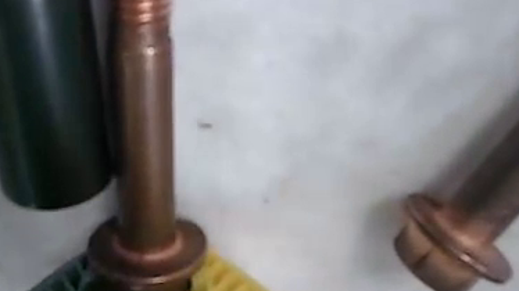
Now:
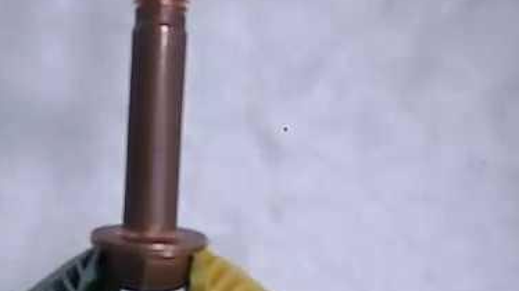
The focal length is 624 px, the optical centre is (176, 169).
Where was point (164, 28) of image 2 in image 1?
moved
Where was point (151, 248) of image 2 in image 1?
moved
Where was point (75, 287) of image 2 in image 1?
on the gripper
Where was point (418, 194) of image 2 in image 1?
out of view
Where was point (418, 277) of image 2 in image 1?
out of view
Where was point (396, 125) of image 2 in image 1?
out of view
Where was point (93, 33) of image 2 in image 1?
out of view
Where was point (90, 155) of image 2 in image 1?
out of view
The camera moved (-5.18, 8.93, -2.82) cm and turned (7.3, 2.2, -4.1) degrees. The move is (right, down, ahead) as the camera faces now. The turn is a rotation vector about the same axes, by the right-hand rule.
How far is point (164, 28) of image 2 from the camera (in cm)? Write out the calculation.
Match in image 1: it moved, so can't triangulate
Depth by eye: about 11.1 cm
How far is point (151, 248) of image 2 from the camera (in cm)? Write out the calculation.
Match in image 1: it moved, so can't triangulate
Depth by eye: about 11.6 cm
